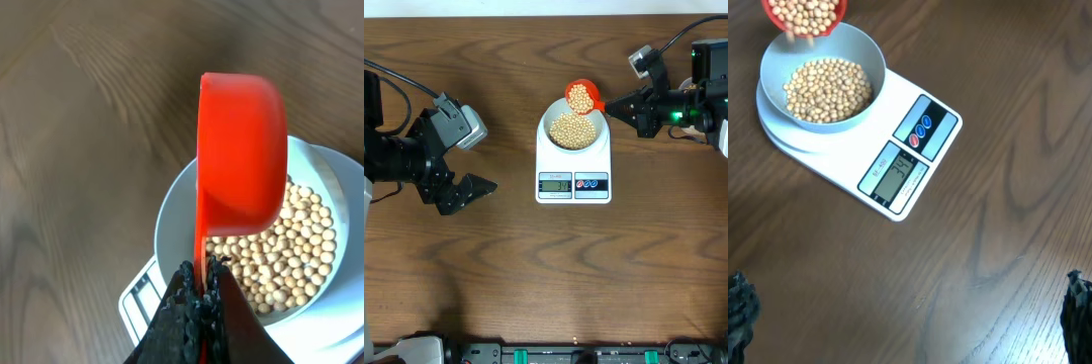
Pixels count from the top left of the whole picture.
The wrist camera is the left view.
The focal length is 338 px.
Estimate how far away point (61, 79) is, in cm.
61.3
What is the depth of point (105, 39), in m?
0.587
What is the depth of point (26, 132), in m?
0.593
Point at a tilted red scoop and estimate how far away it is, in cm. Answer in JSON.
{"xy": [243, 146], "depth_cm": 10.2}
